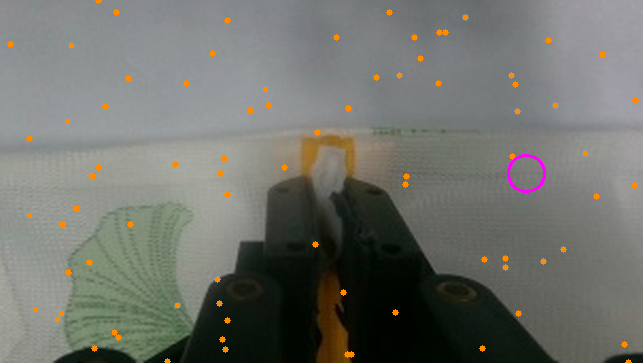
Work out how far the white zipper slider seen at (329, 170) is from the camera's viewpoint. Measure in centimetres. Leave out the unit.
10.1
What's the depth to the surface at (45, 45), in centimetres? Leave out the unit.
10.8
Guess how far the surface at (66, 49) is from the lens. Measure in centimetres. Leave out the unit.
10.8
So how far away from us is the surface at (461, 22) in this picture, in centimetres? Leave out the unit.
12.1
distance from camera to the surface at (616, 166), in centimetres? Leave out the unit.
12.1
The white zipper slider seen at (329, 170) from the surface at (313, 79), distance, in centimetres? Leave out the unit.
2.8
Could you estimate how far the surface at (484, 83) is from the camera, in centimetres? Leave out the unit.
12.2
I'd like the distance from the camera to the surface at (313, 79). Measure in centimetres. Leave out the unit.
11.7
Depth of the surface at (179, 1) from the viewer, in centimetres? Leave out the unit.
11.3
